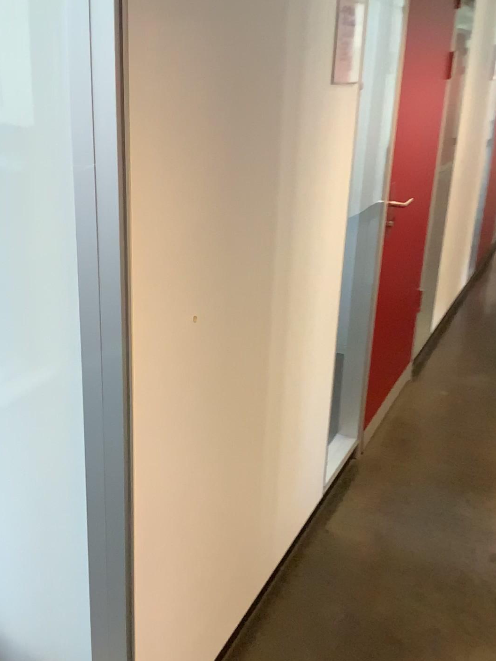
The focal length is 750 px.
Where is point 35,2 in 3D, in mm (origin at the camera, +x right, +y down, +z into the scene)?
(-343, -530, 1210)

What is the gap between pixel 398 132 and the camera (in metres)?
3.41

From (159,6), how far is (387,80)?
160cm

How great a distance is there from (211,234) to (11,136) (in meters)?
0.42

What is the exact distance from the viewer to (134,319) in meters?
1.27

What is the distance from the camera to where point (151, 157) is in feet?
4.04

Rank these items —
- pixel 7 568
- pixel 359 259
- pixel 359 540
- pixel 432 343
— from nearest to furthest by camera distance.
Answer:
pixel 7 568, pixel 359 540, pixel 359 259, pixel 432 343

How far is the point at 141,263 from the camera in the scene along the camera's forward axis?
1.26 m

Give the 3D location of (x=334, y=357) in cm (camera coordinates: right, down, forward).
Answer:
(31, 10, 264)

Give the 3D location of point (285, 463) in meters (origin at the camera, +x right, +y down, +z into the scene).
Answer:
(0.11, 0.38, 2.12)

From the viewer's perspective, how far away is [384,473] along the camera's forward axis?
119 inches

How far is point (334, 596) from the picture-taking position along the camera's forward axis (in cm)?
230

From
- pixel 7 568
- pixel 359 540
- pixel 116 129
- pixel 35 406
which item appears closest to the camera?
pixel 116 129

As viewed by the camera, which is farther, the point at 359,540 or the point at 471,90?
the point at 471,90

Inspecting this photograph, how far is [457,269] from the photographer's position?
180 inches

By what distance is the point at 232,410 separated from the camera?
176 centimetres

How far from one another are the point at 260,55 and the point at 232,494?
103cm

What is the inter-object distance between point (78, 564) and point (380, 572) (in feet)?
3.94

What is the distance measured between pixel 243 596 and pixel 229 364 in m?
0.77

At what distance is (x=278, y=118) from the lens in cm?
166

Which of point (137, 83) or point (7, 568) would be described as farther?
point (7, 568)

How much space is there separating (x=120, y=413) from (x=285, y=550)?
134 cm
